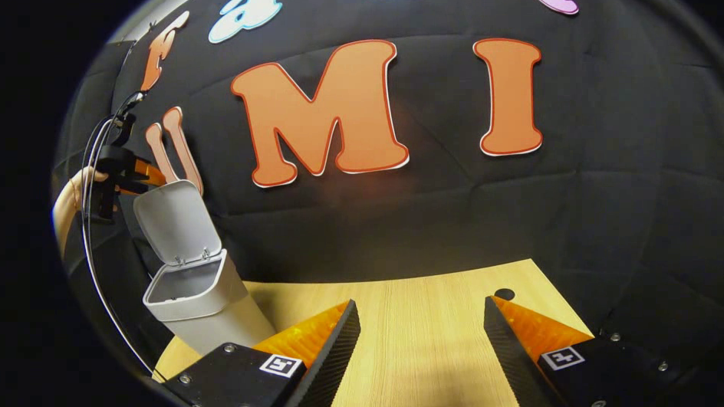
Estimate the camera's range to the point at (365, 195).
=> Maybe 530 mm.
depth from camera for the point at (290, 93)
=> 445 mm.
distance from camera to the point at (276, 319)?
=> I'd estimate 529 mm.
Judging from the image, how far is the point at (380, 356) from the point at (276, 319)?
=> Roughly 285 mm.
